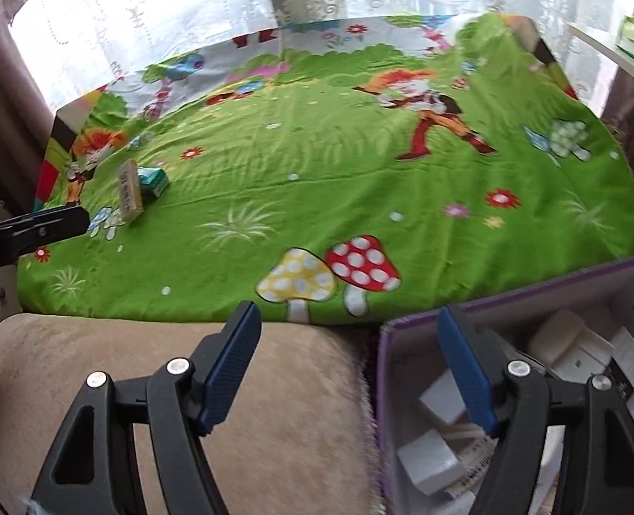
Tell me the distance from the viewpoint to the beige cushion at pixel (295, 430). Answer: about 13.9 cm
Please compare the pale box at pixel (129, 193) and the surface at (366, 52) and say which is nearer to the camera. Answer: the pale box at pixel (129, 193)
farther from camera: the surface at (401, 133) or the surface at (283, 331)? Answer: the surface at (401, 133)
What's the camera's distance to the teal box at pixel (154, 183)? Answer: about 34.7 cm
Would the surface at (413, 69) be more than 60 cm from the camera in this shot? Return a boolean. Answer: false
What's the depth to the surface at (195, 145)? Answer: about 41.7 cm
